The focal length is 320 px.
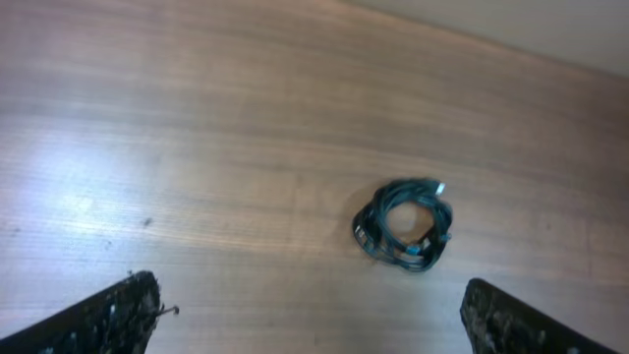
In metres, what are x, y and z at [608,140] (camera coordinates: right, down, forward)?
(0.525, -0.067, 0.563)

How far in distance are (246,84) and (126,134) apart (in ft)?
0.514

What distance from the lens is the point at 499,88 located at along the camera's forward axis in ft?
1.730

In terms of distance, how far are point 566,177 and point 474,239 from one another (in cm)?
21.9

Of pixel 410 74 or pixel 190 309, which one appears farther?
pixel 410 74

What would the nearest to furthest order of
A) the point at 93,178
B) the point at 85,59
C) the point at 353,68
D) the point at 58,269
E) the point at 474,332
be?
1. the point at 474,332
2. the point at 58,269
3. the point at 93,178
4. the point at 85,59
5. the point at 353,68

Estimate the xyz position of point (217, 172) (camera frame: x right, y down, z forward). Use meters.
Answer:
(-0.118, -0.006, 0.385)

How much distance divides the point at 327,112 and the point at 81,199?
30.9 cm

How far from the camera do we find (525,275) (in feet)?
1.507

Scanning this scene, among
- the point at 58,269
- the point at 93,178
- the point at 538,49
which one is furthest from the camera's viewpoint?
the point at 538,49

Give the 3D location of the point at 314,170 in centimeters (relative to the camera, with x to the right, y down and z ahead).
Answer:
(-0.2, -0.9, 41.5)

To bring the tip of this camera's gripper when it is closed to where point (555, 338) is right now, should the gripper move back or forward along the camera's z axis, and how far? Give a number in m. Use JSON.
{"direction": "back", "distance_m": 0.034}

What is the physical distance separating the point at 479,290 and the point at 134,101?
16.19 inches

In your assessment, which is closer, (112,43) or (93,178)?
(93,178)

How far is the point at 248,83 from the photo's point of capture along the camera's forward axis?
0.420 metres

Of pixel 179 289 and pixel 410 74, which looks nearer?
pixel 179 289

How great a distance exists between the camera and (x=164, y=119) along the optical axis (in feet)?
1.257

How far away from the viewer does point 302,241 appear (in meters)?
0.391

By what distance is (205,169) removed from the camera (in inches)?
15.04

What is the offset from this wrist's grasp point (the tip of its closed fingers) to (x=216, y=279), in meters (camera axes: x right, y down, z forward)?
(-0.110, 0.081, 0.263)

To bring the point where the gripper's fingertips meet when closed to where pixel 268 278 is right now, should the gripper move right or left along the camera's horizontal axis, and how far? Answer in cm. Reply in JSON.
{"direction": "left", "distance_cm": 5.3}

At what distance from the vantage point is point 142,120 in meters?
0.377

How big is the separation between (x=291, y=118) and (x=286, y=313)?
0.242 metres

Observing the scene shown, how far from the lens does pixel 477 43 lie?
1.764ft

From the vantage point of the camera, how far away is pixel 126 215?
350mm

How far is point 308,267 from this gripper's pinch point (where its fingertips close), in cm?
30.0

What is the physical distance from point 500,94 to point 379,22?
0.768 ft
